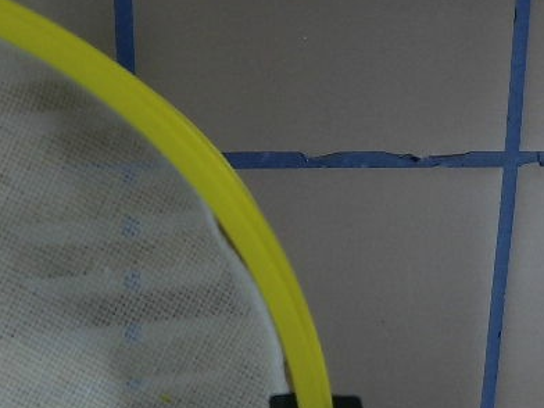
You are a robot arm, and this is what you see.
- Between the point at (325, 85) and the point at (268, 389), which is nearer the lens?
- The point at (268, 389)
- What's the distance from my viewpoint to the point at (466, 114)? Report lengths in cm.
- 39.8 cm
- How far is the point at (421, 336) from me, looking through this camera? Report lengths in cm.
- 42.5 cm
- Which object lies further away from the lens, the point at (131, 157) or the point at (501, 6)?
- The point at (501, 6)
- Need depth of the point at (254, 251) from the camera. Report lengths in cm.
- 13.3 cm
